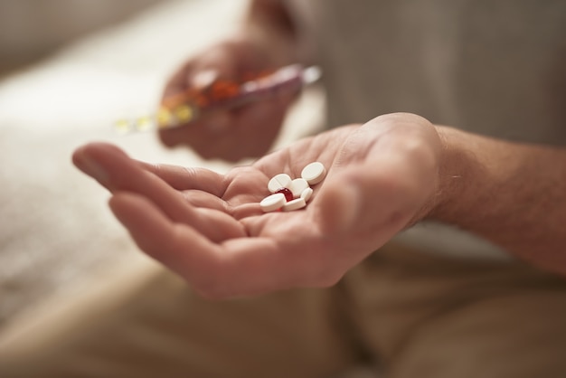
> How far away does the pile of pills sit from the point where this was shot? Use inches. No need to be exact. Number only.
15
> Which object has the greater depth, pixel (x=220, y=194) or pixel (x=405, y=142)?
pixel (x=220, y=194)
> What depth would a depth sensor at the camera report for pixel (x=298, y=192)? Use inches. No need to be exact. Number only.
15
> What is the Euclidean distance between pixel (x=298, y=192) and pixel (x=405, y=142)? Use inches. No need to be exact. Number only.
3
> Report the depth value at pixel (x=386, y=161). Use inches. No need to be exact. Number only.
13
> What's the 3D distance pixel (x=220, y=194) to pixel (x=386, y=161)? Use inches. No need to be exact. Number only.
4
